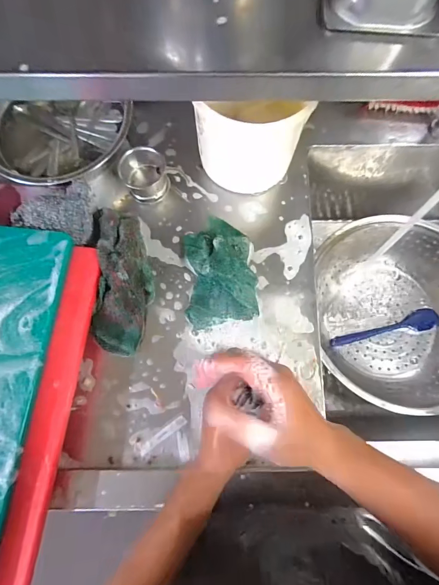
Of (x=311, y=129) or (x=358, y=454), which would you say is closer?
(x=358, y=454)

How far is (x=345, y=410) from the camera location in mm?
822

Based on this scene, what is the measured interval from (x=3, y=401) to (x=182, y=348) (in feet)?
0.812

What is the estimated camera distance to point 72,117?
2.037 feet

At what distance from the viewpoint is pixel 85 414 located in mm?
526

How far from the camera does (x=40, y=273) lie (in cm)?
51.3

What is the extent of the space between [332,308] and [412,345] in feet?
0.688

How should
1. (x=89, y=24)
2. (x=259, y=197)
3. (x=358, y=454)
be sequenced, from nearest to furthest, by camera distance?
(x=358, y=454) → (x=259, y=197) → (x=89, y=24)

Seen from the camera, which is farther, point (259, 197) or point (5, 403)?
point (259, 197)

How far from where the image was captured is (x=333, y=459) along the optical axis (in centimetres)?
31.1

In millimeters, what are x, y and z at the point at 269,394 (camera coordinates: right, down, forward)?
(42, 87, 297)

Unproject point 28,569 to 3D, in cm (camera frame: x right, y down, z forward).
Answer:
(-23.3, 33.8, 42.6)

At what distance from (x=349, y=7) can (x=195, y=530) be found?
51.8 centimetres

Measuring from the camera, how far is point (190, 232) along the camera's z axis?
0.590m

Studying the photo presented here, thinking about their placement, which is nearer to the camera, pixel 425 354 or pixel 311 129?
pixel 311 129

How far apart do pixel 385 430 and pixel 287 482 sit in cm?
46.6

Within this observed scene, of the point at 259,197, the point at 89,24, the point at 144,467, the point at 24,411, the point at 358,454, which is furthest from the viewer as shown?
the point at 89,24

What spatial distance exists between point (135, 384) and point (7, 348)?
182 millimetres

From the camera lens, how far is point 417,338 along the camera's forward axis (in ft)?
2.788

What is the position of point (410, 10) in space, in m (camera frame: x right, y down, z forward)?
(0.158, -0.233, 0.290)

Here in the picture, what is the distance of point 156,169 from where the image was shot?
0.607 metres

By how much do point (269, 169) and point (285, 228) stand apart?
100mm

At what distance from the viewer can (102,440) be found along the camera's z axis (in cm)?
51.7
